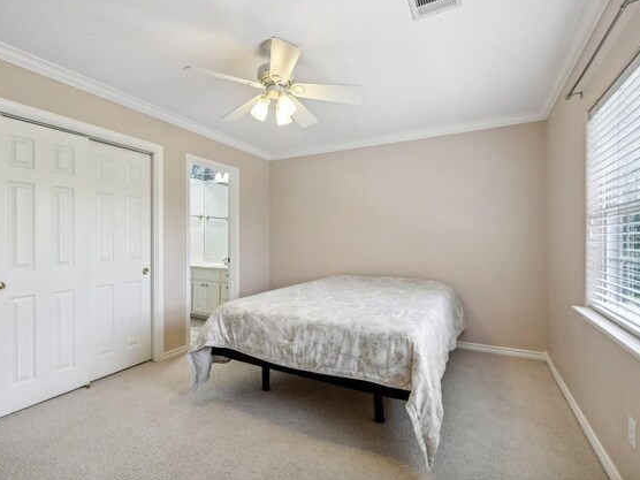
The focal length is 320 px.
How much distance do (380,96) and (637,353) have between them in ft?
7.79

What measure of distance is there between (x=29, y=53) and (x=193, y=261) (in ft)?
11.4

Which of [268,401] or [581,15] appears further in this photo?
[268,401]

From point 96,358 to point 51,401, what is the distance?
397 millimetres

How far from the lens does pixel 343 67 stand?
2319 mm

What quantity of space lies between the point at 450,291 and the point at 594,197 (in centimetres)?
147

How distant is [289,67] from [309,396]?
7.56ft

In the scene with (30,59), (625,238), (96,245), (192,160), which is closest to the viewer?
(625,238)

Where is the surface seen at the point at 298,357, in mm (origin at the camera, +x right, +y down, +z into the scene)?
(-138, 737, 2027)

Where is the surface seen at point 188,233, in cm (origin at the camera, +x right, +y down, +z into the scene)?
(-140, -7, 337)

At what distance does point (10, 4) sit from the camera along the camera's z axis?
166cm

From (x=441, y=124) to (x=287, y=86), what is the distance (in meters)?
2.10

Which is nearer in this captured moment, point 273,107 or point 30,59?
point 30,59

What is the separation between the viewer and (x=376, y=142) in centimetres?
397

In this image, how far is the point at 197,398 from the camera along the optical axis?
2378 millimetres

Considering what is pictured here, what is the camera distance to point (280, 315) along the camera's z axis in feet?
7.05

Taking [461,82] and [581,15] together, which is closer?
[581,15]

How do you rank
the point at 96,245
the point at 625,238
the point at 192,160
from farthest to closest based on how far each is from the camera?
1. the point at 192,160
2. the point at 96,245
3. the point at 625,238

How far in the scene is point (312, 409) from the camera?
2271 millimetres

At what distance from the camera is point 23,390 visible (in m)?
2.17

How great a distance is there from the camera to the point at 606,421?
1.73 m

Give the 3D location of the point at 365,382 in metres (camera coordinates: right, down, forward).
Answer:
(0.26, 0.81, 1.86)

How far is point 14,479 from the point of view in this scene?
61.0 inches
